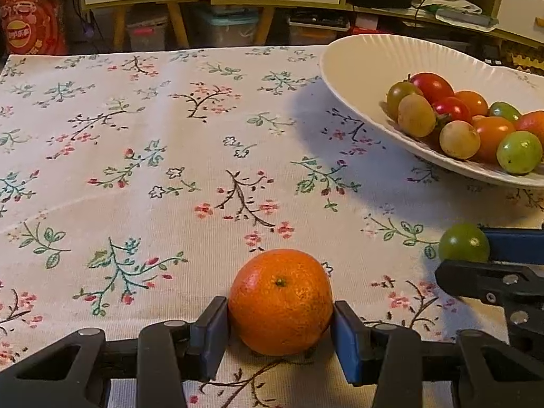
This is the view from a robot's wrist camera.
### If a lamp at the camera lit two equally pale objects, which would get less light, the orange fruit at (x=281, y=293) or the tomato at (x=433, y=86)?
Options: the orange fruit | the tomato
the tomato

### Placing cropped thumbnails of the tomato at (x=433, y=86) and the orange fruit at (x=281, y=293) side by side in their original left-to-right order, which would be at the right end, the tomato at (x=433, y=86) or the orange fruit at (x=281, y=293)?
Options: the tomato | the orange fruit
the tomato

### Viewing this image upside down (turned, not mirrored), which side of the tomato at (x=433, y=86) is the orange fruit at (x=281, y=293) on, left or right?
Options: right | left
right

